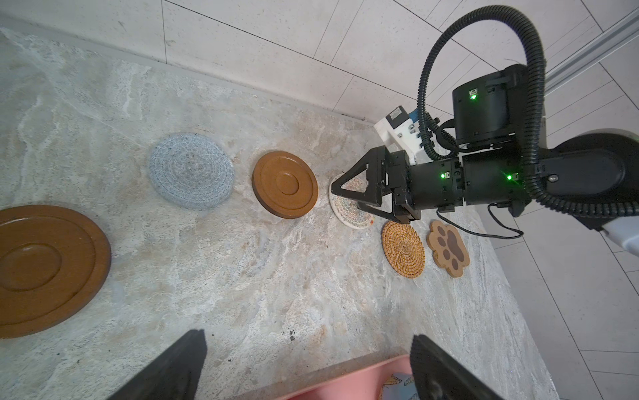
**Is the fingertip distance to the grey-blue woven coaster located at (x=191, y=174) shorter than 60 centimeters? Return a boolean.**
true

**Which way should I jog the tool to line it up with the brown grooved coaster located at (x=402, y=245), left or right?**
right

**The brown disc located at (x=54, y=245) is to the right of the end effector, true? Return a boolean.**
false

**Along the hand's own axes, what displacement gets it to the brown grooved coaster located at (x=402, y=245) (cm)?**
right: 18.6 centimeters, down: 16.0 centimeters, forward: 29.7 centimeters

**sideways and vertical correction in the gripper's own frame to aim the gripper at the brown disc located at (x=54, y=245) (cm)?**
left: 24.3 centimeters, down: 3.5 centimeters

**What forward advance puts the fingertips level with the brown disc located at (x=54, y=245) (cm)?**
12.1 centimeters

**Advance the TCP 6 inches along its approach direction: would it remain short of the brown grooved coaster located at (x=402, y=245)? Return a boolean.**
true

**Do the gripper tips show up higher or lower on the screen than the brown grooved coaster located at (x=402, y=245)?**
lower

